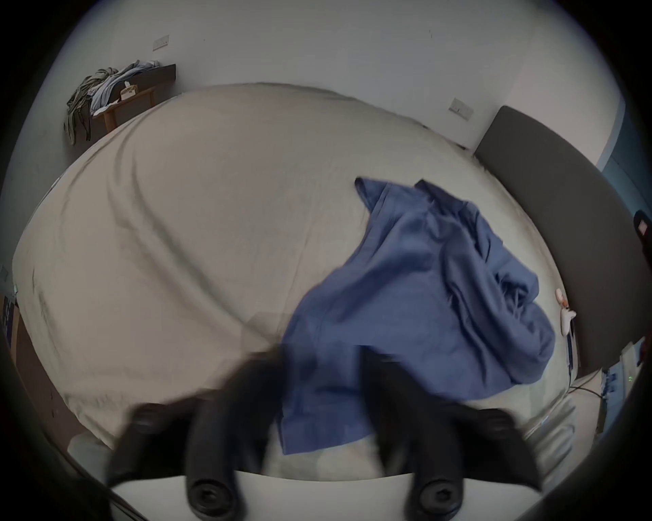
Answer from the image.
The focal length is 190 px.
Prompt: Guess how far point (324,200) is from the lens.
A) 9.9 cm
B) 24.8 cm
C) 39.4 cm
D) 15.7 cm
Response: B

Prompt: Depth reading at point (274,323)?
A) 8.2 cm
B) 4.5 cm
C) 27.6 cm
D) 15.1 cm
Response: D

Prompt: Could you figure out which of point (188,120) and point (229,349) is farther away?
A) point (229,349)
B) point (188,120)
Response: B

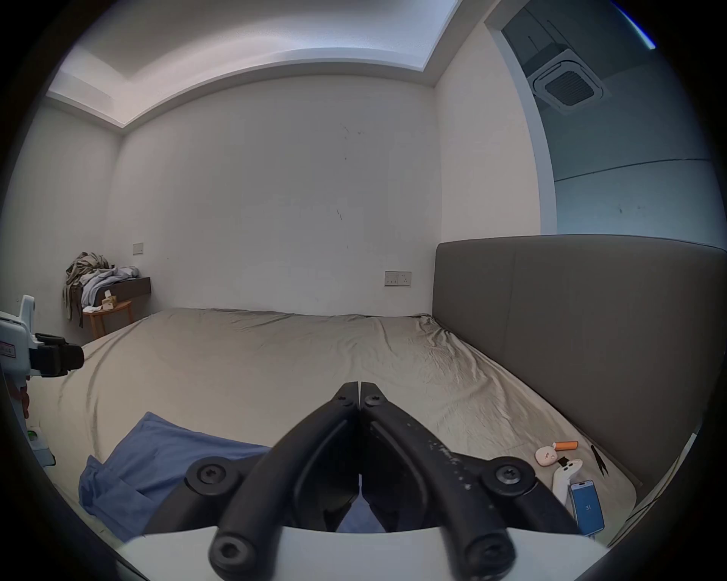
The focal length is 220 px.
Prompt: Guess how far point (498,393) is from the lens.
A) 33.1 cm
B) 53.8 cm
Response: B

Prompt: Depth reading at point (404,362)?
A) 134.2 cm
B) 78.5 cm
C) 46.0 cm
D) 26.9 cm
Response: B

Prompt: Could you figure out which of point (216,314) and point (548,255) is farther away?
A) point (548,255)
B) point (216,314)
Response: B

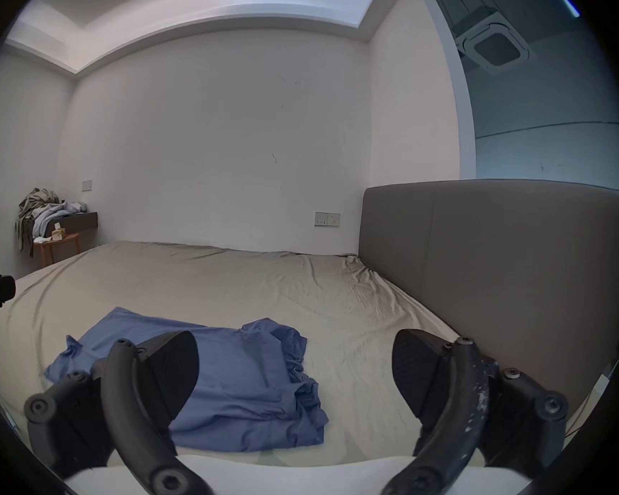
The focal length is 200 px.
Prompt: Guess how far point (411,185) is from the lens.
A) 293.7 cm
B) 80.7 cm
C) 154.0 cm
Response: B

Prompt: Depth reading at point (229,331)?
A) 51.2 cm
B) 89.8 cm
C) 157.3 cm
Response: A

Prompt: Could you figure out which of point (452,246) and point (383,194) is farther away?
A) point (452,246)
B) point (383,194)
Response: B

